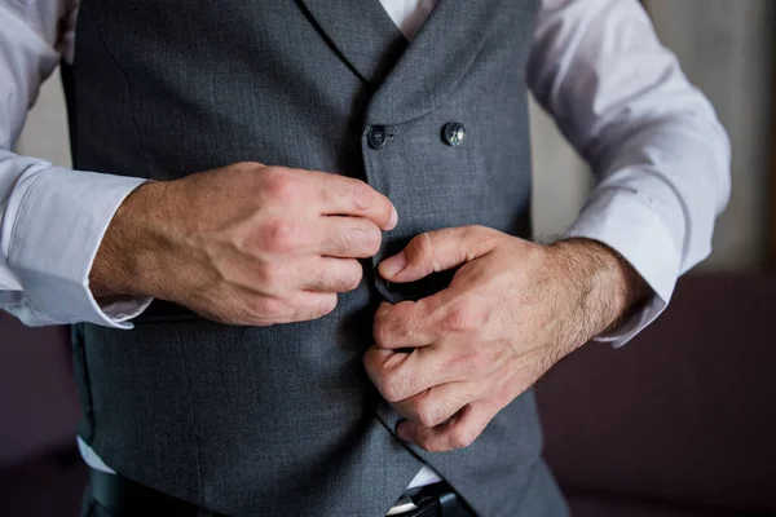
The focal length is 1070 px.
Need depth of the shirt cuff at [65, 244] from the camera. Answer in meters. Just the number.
0.606
